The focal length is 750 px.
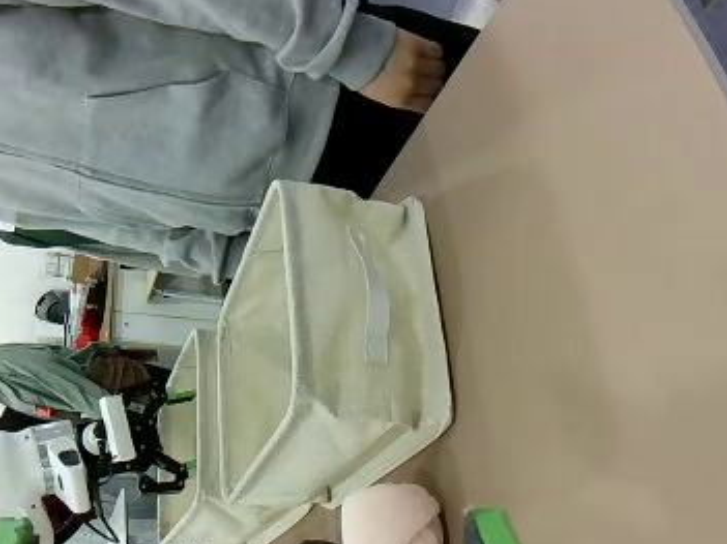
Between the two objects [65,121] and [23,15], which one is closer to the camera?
[23,15]

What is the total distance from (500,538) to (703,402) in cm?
27.6

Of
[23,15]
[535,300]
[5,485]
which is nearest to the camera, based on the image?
[535,300]

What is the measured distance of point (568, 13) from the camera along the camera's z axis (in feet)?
1.607

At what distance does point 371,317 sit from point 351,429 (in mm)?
87

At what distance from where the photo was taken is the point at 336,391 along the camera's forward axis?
538 mm

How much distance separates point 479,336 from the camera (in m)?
0.556

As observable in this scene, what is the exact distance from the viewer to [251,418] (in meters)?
0.790

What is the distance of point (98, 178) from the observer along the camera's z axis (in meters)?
0.753

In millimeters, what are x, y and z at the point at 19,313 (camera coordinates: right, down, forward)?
(-2410, 266, 4898)

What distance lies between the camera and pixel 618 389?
413 millimetres

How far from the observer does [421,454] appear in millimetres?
612

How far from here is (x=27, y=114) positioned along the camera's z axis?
2.253ft

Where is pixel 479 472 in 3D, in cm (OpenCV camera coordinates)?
(8.7, 14.4, 53.0)

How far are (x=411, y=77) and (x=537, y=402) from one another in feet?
1.151

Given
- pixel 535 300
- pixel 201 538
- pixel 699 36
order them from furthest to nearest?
pixel 201 538
pixel 535 300
pixel 699 36

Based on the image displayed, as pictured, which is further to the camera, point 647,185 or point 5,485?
point 5,485

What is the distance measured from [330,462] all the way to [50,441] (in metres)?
0.384

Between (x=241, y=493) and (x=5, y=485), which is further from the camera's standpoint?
(x=5, y=485)

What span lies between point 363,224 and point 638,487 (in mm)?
338

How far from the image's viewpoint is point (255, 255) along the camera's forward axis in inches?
28.94

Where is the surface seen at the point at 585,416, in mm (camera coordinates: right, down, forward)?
(136, 85, 437)

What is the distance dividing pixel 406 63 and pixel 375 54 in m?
0.036
